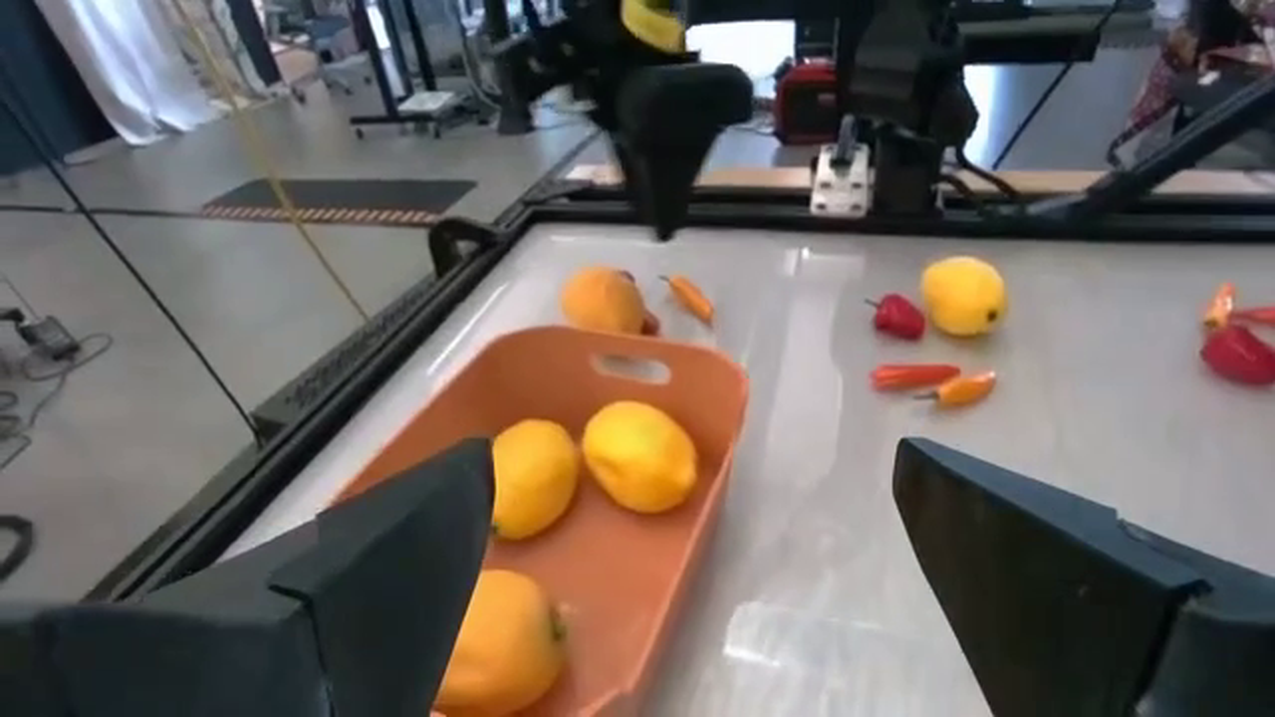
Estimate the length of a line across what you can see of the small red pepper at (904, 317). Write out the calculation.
True size ≈ 3.3 cm
Edge pixels: (875, 308), (923, 324)
Apparent size = √((923 − 875)² + (324 − 308)²) = 51 px
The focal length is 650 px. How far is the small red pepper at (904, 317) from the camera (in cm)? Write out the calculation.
Depth = focal length × true size ÷ apparent size = 650 × 3.3 ÷ 51 = 42.1 cm
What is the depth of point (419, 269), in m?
2.59
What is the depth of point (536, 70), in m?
0.33
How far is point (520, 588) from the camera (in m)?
0.26
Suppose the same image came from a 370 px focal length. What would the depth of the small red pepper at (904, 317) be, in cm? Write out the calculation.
Depth = focal length × true size ÷ apparent size = 370 × 3.3 ÷ 51 = 23.9 cm
